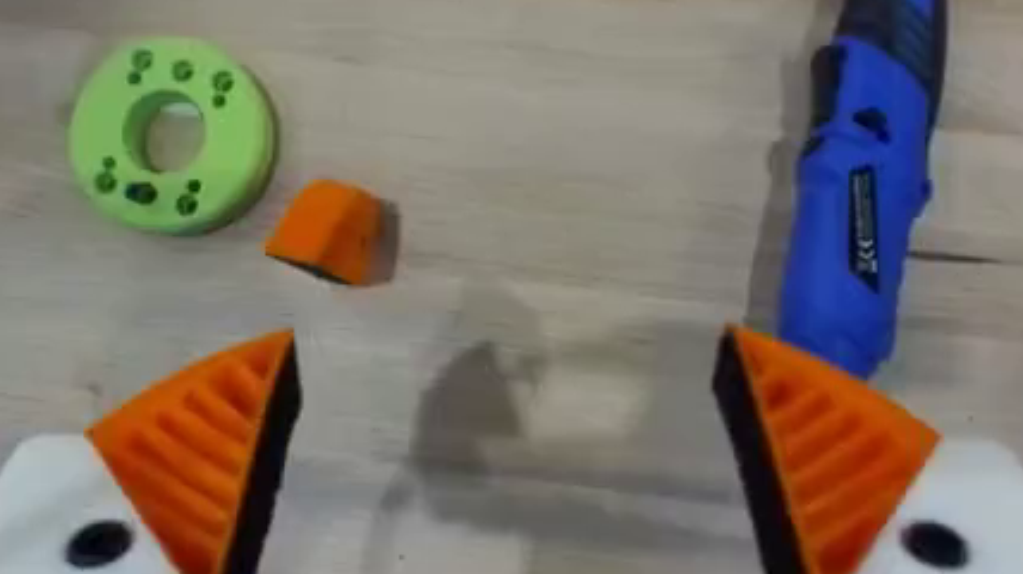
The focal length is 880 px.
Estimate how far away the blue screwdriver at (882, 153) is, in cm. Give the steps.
Physical span ≈ 4.9 cm
Endpoints: (807, 137), (929, 163)
Span in pixels = sqrt((929 - 807)^2 + (163 - 137)^2) = 125 px
Depth = focal length * physical span / span in pixels = 880 * 4.9 / 125 = 34.5 cm
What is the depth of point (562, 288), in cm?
39.7
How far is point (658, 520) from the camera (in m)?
0.388
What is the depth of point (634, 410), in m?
0.392
